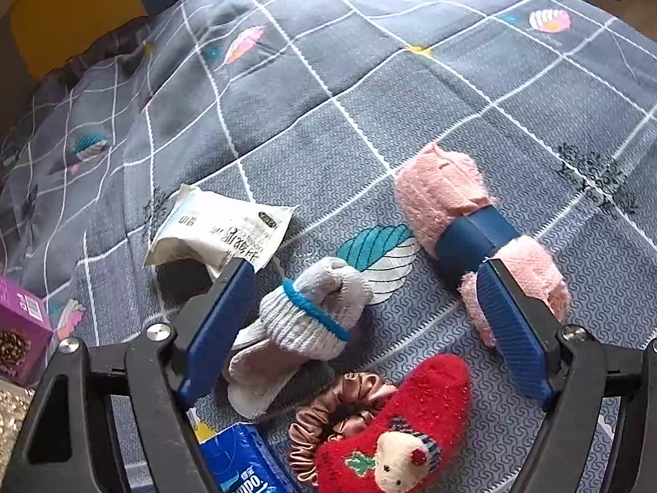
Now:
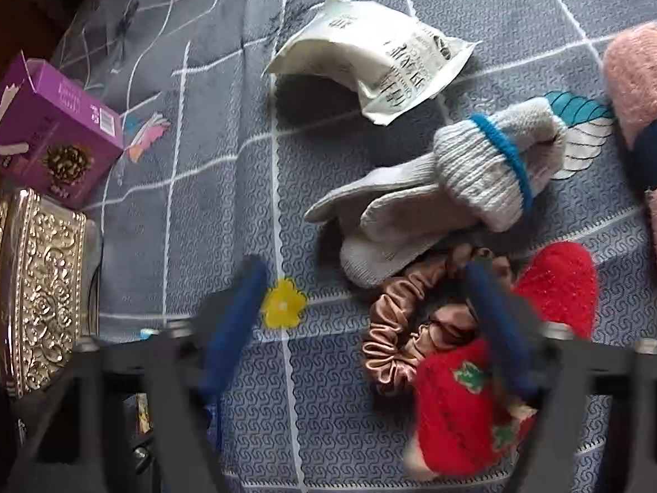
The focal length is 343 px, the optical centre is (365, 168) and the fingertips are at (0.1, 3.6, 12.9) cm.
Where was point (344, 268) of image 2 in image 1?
[234, 407]
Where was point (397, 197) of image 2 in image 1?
[246, 353]
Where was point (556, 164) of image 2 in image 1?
[353, 301]
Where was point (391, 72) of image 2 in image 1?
[228, 255]
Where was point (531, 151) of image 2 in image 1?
[327, 300]
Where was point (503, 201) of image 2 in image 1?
[315, 341]
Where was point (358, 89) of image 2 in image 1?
[209, 271]
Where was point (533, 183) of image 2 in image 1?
[341, 320]
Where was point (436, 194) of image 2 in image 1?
[269, 346]
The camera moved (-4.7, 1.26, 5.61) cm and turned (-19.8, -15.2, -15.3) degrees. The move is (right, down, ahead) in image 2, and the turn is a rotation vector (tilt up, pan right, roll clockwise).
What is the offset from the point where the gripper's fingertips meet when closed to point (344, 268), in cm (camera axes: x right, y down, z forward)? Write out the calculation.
Match in image 1: (234, 407)
Lens distortion: too large to triangulate
Estimated depth ≈ 16.1 cm
Right of the camera ≈ -1.0 cm
Down from the camera ≈ 4.9 cm
From the fingertips = (right, down, depth) - fingertips = (-1.0, 4.9, 16.1) - (0.1, 3.6, 12.9) = (-1.1, 1.3, 3.2) cm
Between the fingers? no
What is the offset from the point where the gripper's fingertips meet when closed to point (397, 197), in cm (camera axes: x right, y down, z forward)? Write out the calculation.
Match in image 1: (246, 353)
Lens distortion: too large to triangulate
Estimated depth ≈ 14.1 cm
Right of the camera = (x - centre x) × depth / focal length = (397 - 365) × 14.1 / 343 = 1.3 cm
Down from the camera = (y - centre y) × depth / focal length = (197 - 168) × 14.1 / 343 = 1.2 cm
From the fingertips = (right, down, depth) - fingertips = (1.3, 1.2, 14.1) - (0.1, 3.6, 12.9) = (1.2, -2.4, 1.2) cm
Between the fingers? no
